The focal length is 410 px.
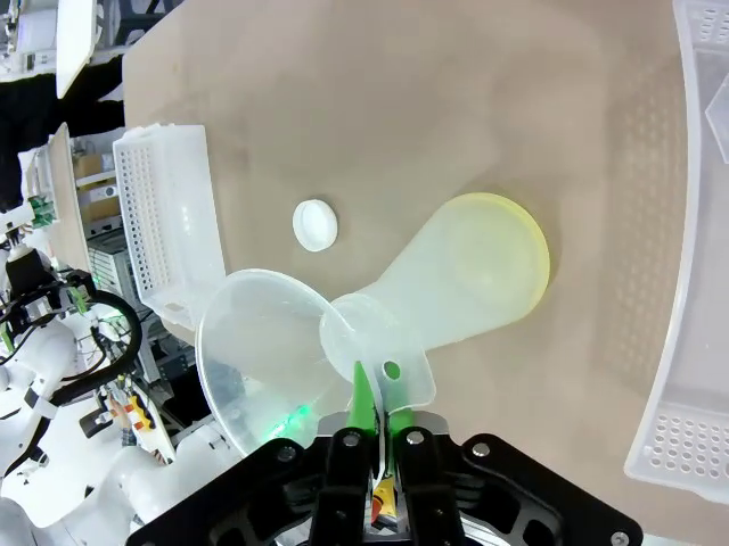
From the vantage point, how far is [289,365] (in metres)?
0.193

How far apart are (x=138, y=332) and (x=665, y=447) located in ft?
2.223

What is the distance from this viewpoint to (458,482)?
0.308 ft

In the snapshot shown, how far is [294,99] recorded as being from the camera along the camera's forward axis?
395mm

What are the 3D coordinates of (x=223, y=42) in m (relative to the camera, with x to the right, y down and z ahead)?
(-0.179, -0.297, 0.437)

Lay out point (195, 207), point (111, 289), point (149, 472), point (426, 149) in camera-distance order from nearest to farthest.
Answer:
point (426, 149) → point (195, 207) → point (149, 472) → point (111, 289)

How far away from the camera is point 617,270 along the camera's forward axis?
255 millimetres

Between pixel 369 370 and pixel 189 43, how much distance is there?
1.858ft

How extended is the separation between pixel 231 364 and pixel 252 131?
347mm

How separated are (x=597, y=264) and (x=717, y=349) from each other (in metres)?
0.116

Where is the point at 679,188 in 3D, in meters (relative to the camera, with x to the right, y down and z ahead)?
(0.205, -0.060, 0.210)

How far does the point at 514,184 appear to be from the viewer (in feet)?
0.942

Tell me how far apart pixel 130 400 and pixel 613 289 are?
194.3 centimetres

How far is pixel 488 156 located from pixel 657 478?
260 mm

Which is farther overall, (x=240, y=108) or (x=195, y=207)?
(x=195, y=207)

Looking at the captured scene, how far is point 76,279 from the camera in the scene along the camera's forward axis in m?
0.391

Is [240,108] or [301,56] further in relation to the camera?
[240,108]

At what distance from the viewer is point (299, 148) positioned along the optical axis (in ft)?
1.350

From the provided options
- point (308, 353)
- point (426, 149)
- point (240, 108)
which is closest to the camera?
point (308, 353)

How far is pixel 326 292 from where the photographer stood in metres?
0.451

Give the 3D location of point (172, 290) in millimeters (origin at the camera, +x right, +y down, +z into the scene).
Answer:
(-336, 19, 660)

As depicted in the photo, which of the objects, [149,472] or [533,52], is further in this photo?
[149,472]

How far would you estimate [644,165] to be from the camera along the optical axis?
0.728 feet
